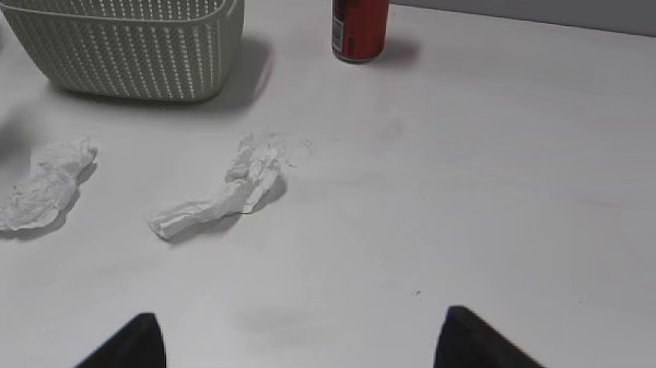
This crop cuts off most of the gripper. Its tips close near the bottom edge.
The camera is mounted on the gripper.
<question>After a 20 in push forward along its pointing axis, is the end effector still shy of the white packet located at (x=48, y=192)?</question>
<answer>No.</answer>
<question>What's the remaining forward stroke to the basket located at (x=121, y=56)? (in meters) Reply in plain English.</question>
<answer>The axial distance from the jaws to the basket located at (x=121, y=56) is 0.403 m.</answer>
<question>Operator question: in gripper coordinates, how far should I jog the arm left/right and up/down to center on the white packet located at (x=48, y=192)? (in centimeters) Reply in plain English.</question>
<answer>The alignment correction needed for the white packet located at (x=48, y=192) in gripper coordinates is 19.2 cm to the left and 6.5 cm down.</answer>
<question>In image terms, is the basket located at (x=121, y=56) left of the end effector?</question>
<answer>Yes.</answer>
